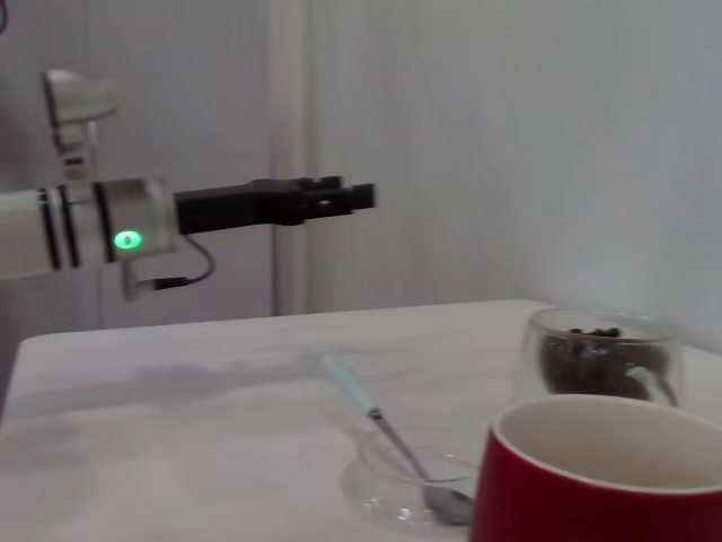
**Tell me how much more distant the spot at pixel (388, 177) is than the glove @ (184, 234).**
I'd need a view that shows the glove, and this one doesn't.

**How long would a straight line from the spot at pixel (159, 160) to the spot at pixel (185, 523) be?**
~1.36 meters

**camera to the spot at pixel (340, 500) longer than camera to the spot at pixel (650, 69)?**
No

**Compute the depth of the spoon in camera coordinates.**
I'd say 0.39 meters.

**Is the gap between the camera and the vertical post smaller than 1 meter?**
No

